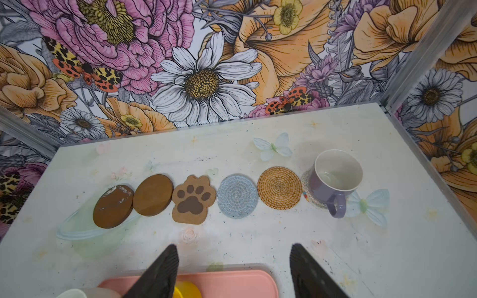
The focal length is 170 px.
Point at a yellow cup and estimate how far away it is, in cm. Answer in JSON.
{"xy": [182, 288], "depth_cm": 27.8}
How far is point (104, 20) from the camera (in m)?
0.352
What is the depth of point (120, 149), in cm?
56.9
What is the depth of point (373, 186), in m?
0.389
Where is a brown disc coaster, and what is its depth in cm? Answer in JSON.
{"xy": [279, 185], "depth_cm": 41.8}
